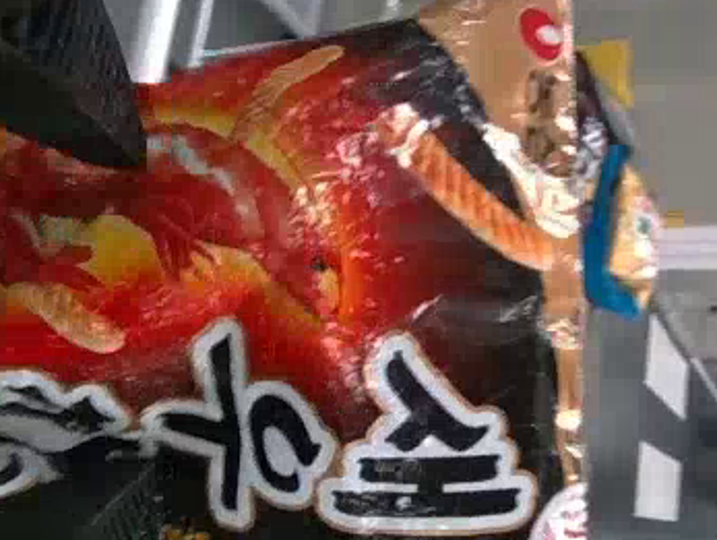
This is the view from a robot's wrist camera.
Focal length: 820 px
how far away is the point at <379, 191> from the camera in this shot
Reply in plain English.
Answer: 15.6 centimeters.
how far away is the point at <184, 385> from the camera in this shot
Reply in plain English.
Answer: 16.3 centimeters.
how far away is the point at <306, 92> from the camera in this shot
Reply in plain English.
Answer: 16.8 centimeters.
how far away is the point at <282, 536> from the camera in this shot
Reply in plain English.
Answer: 15.4 centimeters.
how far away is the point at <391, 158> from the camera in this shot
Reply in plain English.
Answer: 15.7 centimeters.
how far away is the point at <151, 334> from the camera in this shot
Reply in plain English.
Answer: 16.6 centimeters.
